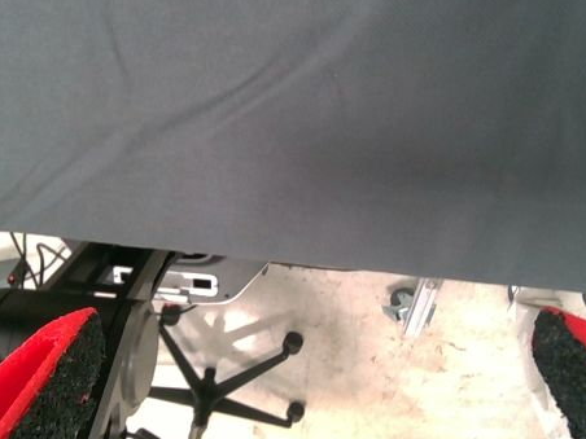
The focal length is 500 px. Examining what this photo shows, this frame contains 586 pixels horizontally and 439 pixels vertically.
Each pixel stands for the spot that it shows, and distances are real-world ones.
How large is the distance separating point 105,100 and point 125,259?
666mm

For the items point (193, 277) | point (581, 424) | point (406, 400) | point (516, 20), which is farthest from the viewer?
point (406, 400)

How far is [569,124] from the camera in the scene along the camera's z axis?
184mm

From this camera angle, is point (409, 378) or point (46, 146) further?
point (409, 378)

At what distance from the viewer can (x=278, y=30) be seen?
16.6 cm

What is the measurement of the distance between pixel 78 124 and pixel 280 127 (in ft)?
0.26

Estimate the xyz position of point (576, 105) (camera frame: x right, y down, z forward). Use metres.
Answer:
(0.100, -0.040, 0.179)

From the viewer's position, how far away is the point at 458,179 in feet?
0.65

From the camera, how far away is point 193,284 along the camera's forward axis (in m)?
1.04

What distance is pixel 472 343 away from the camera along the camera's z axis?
1.67 m

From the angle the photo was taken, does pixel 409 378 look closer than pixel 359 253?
No

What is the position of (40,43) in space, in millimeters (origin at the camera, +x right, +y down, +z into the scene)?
(-89, -62, 170)

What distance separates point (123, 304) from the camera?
0.54 metres

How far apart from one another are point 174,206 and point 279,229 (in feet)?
0.15

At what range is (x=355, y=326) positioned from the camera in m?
1.64

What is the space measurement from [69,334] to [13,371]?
0.01m

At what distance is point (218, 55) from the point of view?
172mm

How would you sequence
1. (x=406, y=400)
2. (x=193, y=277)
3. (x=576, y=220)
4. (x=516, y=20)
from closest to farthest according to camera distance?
(x=516, y=20) → (x=576, y=220) → (x=193, y=277) → (x=406, y=400)

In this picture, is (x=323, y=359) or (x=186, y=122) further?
(x=323, y=359)

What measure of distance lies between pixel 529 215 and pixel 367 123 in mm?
80

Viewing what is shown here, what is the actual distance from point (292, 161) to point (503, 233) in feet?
0.31

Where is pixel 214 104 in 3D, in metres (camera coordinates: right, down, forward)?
(-0.029, -0.043, 0.183)

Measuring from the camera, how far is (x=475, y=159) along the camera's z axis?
194 millimetres
